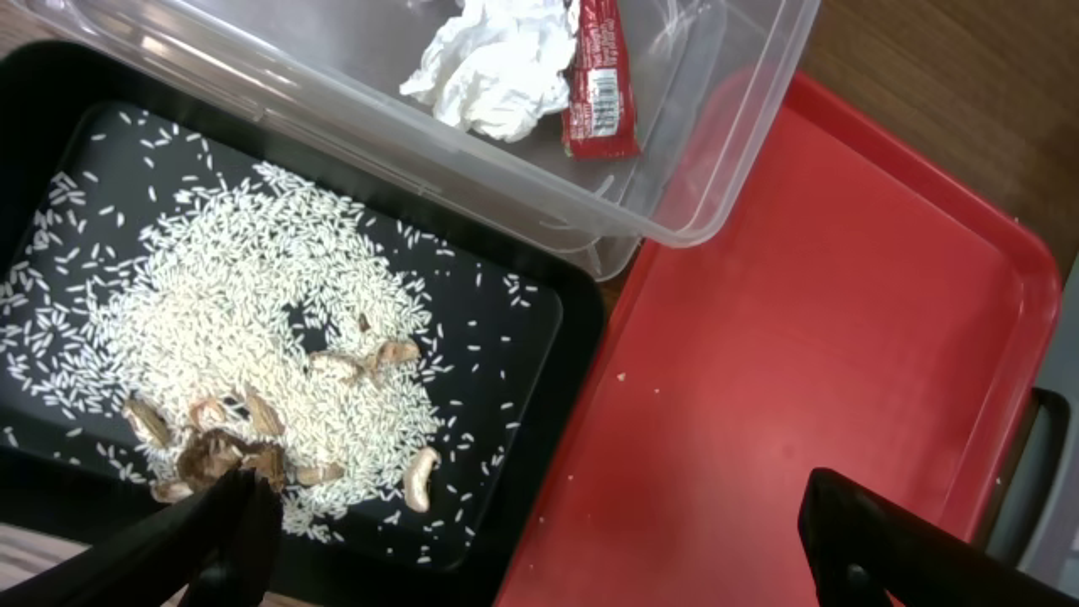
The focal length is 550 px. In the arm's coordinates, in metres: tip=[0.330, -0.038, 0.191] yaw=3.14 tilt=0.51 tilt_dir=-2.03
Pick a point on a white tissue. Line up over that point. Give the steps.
White tissue: pixel (489, 81)
Spot straight below the gripper: (447, 369)
Offset right in the image ≈ 0.016 m
Offset up in the image ≈ 0.141 m
Image right, in the arm's axes = (cos(yaw), sin(yaw)) = (cos(3.14), sin(3.14)) = (-1.000, 0.002)
Image up, in the arm's axes = (-sin(yaw), cos(yaw)) = (-0.002, -1.000)
Move = offset right × image right + offset up × image up = 0.016 × (-1.000, 0.002) + 0.141 × (-0.002, -1.000) = (-0.016, -0.141) m
New position = tip + move = (0.330, -0.038) + (-0.016, -0.141) = (0.314, -0.179) m
Length of the move = √((-0.016)² + (-0.141)²) = 0.142 m
Lined up before moving (within 0.02 m)? 0.142 ≥ 0.02, so no
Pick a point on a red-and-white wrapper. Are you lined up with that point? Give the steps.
Red-and-white wrapper: pixel (601, 112)
Spot straight below the gripper: (447, 369)
Offset right in the image ≈ 0.074 m
Offset up in the image ≈ 0.133 m
Image right, in the arm's axes = (cos(yaw), sin(yaw)) = (cos(3.14), sin(3.14)) = (-1.000, 0.002)
Image up, in the arm's axes = (-sin(yaw), cos(yaw)) = (-0.002, -1.000)
Move = offset right × image right + offset up × image up = 0.074 × (-1.000, 0.002) + 0.133 × (-0.002, -1.000) = (-0.074, -0.133) m
New position = tip + move = (0.330, -0.038) + (-0.074, -0.133) = (0.256, -0.171) m
Length of the move = √((-0.074)² + (-0.133)²) = 0.152 m
Lined up (within 0.02 m)? 0.152 ≥ 0.02, so no
